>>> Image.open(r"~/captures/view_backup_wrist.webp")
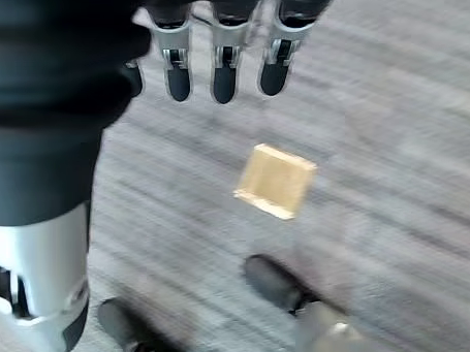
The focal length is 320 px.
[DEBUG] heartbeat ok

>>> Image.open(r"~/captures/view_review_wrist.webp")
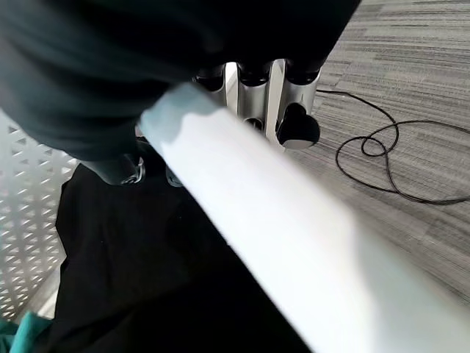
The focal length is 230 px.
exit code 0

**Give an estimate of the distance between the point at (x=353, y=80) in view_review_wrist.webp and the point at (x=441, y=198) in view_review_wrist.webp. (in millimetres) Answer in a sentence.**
I'd say 450 mm.

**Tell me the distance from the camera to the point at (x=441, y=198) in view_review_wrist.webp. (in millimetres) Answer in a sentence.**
The camera is 524 mm from the point at (x=441, y=198) in view_review_wrist.webp.

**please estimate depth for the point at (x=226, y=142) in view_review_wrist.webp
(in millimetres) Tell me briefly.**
Maybe 68 mm.

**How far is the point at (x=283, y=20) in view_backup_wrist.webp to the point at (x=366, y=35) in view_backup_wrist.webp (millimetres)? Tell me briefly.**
~563 mm

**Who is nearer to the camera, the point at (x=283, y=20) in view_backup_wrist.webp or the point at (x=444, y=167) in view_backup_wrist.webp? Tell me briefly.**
The point at (x=283, y=20) in view_backup_wrist.webp, it seems.

